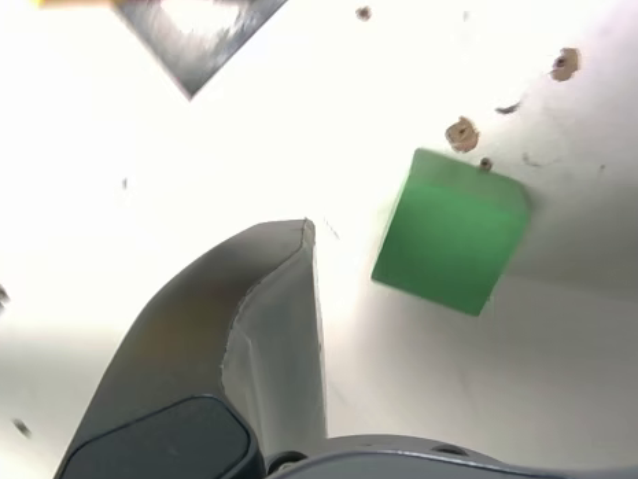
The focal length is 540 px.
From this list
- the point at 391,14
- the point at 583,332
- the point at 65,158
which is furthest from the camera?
the point at 65,158

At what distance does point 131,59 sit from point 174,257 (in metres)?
0.088

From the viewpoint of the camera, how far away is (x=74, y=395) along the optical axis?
1.009 ft

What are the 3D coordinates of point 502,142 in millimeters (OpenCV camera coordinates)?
(67, -35, 200)

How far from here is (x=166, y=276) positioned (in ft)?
0.846

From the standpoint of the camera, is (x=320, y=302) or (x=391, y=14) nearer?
(x=391, y=14)

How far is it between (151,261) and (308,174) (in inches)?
3.59

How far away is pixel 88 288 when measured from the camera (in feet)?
0.891

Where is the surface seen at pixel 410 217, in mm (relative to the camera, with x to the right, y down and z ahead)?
(30, -7, 176)

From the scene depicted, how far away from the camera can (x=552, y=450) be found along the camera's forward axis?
0.814 ft

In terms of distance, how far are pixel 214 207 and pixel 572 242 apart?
0.483ft

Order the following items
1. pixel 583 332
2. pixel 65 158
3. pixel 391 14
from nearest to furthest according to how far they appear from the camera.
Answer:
pixel 391 14
pixel 583 332
pixel 65 158

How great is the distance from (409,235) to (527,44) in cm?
7.6

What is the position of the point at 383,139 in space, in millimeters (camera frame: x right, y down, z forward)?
(25, -38, 209)

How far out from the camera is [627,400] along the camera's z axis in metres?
0.229

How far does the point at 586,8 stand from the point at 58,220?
23.7 cm

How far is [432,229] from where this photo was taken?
0.578 feet

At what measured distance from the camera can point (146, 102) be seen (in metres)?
0.224

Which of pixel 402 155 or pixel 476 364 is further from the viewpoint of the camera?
pixel 476 364

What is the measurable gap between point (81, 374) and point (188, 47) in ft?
0.639

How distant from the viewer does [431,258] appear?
180 millimetres

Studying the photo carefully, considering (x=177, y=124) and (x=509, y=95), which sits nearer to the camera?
(x=509, y=95)

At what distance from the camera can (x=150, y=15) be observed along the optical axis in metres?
0.210
